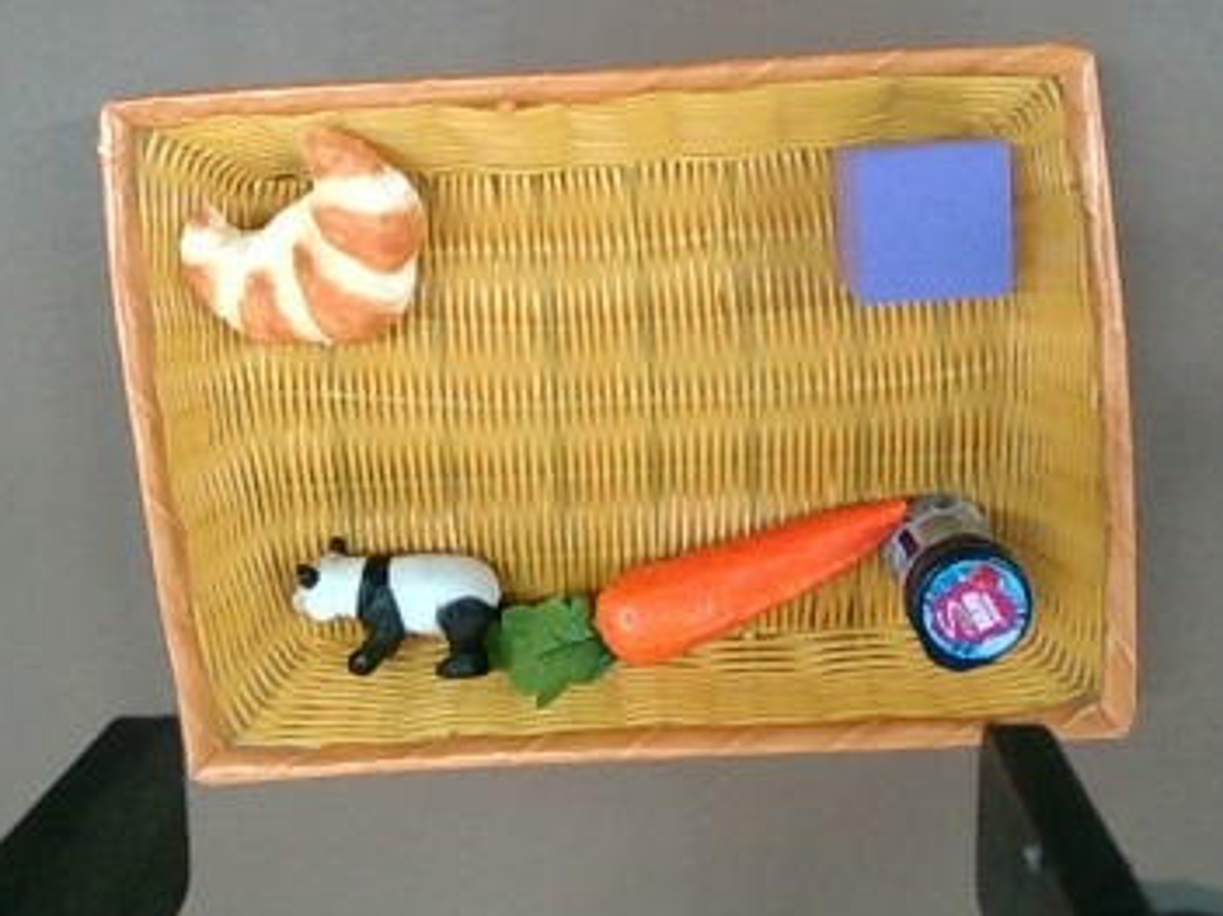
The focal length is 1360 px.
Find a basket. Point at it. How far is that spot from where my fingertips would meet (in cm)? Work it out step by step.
Where the fingertips would meet: pixel (581, 803), depth ≈ 16.4 cm
Basket: pixel (628, 374), depth ≈ 60.4 cm
Ahead = object depth − fingertip depth = 60.4 − 16.4 = 44.0 cm
Right of the fingertips ≈ -0.6 cm
Down from the fingertips ≈ -2.6 cm
Total distance = √(ahead² + right² + down²) = √(44.0² + (-0.6)² + (-2.6)²) = 44.1 cm
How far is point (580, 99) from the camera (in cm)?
54.2
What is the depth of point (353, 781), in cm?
62.9
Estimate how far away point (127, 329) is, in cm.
54.1
